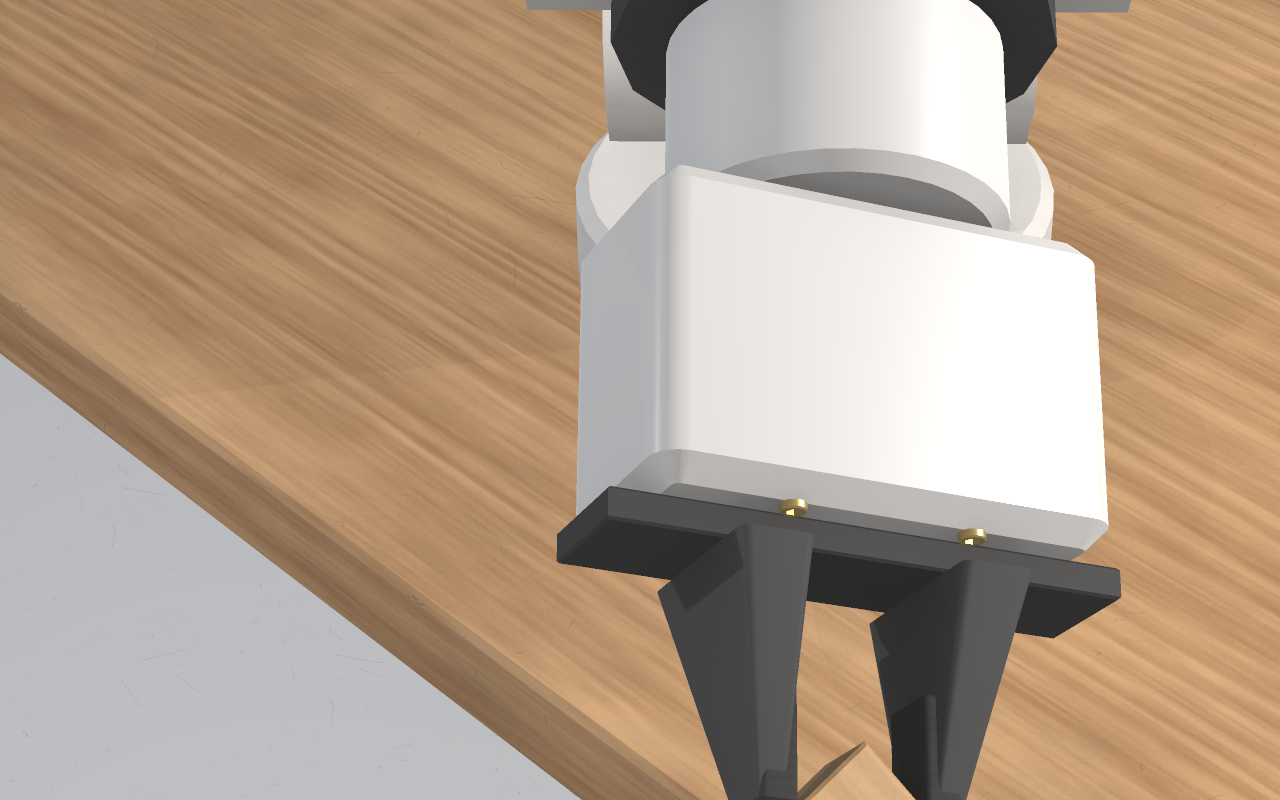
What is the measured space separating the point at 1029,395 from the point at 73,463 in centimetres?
169.1

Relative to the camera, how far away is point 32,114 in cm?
100.4

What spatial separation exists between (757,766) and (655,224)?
94 mm

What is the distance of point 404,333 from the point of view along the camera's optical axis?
35.17 inches

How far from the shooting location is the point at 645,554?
1.674 feet

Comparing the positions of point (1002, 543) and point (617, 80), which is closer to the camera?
point (1002, 543)

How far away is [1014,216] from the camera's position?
0.876 m

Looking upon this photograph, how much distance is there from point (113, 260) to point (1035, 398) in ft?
1.536

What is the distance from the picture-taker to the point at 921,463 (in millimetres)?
511

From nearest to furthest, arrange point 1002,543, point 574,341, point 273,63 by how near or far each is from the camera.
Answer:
point 1002,543 → point 574,341 → point 273,63

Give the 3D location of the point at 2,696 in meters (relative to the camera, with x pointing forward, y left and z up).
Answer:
(1.941, 0.414, -0.193)

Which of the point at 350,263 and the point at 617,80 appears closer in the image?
the point at 617,80

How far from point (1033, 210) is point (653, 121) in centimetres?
12.2

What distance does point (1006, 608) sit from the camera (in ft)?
1.681

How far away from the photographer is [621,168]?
2.958 ft

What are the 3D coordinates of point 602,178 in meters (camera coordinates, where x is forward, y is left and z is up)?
(0.897, 0.011, 0.066)

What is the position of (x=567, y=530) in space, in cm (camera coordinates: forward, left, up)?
(51.3, 1.2, -2.2)

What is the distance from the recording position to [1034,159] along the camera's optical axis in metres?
0.902

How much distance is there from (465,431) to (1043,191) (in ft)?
0.615

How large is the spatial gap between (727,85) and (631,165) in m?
0.370

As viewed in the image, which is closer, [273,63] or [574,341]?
[574,341]

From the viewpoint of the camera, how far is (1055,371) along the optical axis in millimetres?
529

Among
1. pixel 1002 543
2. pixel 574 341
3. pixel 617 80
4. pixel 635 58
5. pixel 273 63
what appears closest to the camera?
pixel 1002 543
